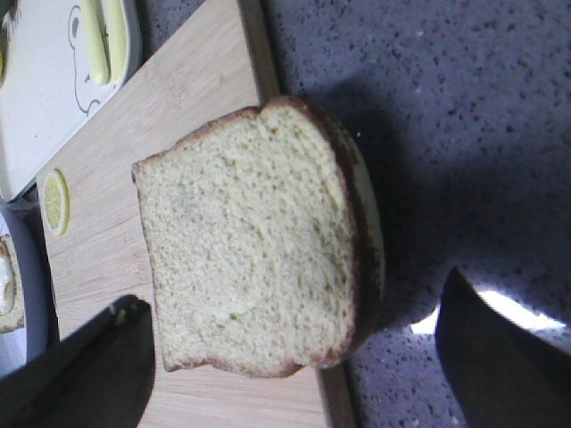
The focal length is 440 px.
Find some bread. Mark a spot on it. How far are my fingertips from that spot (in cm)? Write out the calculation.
Where the fingertips would meet: at (293, 324), depth ≈ 11.7 cm
Bread: at (251, 242), depth ≈ 18.2 cm
Ahead = object depth - fingertip depth = 18.2 - 11.7 = 6.5 cm
Right of the fingertips ≈ -1.6 cm
Down from the fingertips ≈ -1.6 cm
Distance = sqrt(ahead^2 + right^2 + down^2) = sqrt(6.5^2 + (-1.6)^2 + (-1.6)^2) = 6.9 cm
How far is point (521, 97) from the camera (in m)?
0.139
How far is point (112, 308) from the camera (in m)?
0.104
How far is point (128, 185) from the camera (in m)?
0.299
